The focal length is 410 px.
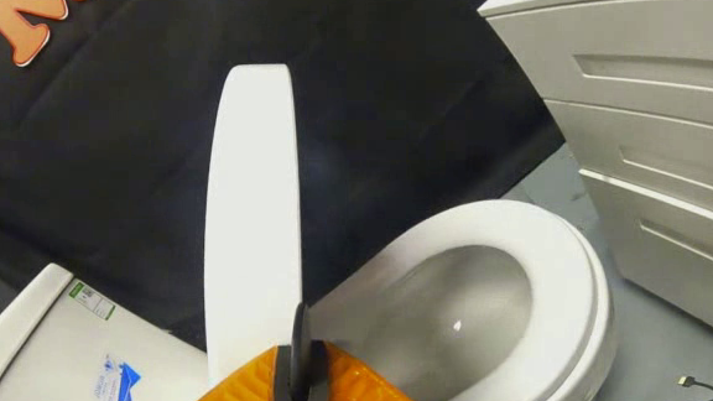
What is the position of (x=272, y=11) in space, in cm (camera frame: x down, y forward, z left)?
(-48.9, 80.8, 17.6)

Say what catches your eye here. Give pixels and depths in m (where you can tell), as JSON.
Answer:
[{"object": "white drawer cabinet", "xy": [709, 133]}, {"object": "seat ring", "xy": [584, 306]}, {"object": "open bowl", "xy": [461, 318]}, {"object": "grey floor", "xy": [671, 355]}, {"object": "tank", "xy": [52, 380], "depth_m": 0.323}, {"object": "white toilet lid", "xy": [250, 207]}]

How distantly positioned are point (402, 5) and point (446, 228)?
2.220ft

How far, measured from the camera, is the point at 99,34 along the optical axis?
702mm

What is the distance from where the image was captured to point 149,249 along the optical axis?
37.60 inches

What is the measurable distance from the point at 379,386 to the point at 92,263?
1.086 metres

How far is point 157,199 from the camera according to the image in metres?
0.908

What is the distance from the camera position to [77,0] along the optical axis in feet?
2.125

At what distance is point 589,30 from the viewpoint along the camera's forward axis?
28.4cm

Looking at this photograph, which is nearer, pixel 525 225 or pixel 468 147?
pixel 525 225

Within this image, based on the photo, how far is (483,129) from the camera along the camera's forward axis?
3.482 ft

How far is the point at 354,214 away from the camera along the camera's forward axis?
1073 millimetres

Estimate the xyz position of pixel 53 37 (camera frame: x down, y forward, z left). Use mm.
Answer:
(-429, 663, 679)

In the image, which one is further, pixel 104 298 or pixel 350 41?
pixel 350 41

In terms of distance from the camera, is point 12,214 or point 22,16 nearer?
point 22,16

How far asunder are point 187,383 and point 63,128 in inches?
28.30

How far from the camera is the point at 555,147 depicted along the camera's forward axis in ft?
3.557
